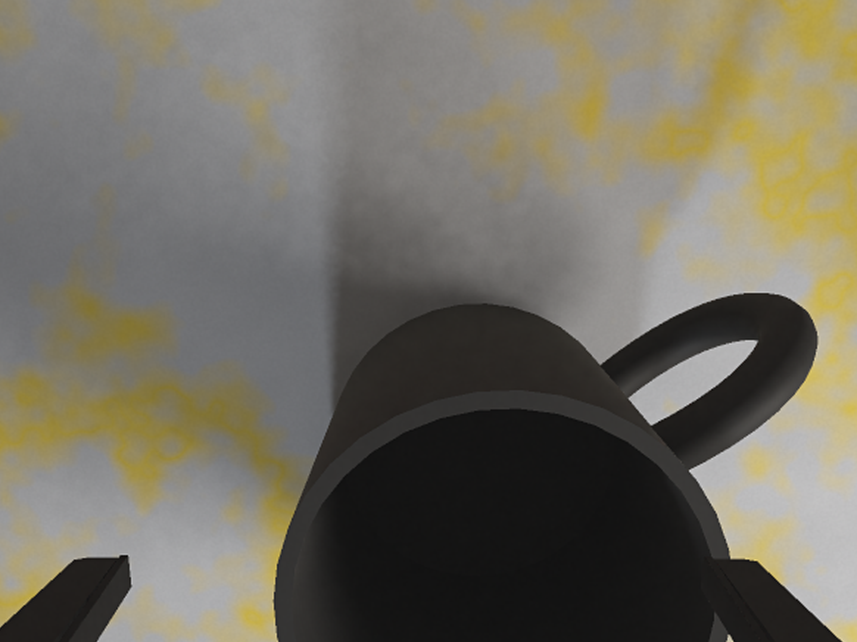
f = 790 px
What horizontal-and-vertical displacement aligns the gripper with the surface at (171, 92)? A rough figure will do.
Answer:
Left: 6 cm, then up: 7 cm
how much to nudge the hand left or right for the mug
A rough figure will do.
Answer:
Right: 3 cm
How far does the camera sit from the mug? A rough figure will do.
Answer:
Approximately 21 cm
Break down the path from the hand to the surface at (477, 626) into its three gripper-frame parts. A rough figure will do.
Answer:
Right: 1 cm, then down: 6 cm, then forward: 7 cm
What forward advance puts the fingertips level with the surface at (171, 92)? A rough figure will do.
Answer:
Approximately 10 cm
